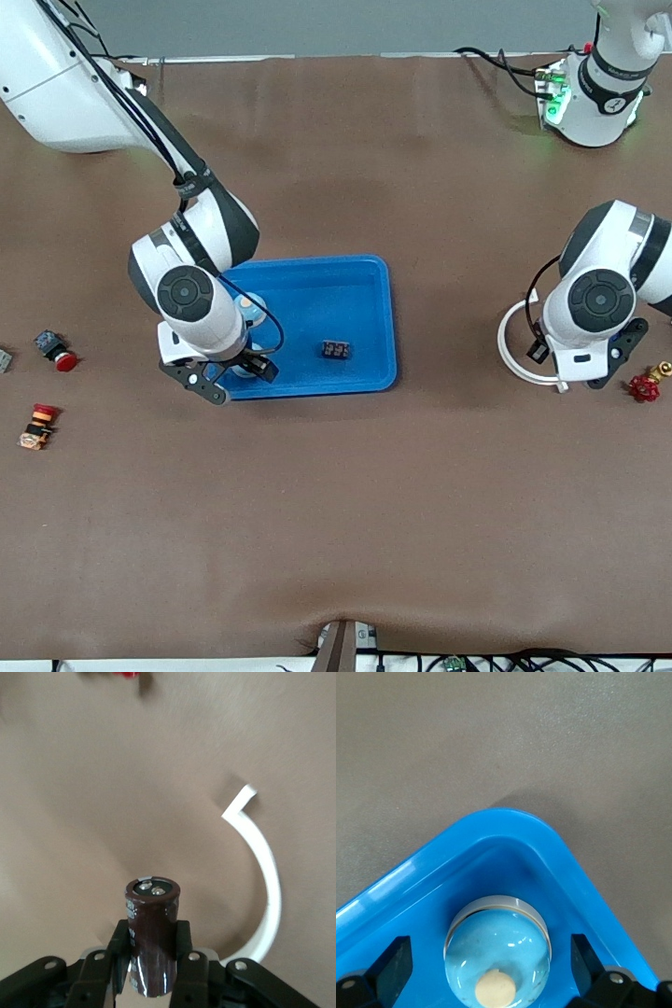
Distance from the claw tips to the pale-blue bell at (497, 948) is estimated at 2.5cm.
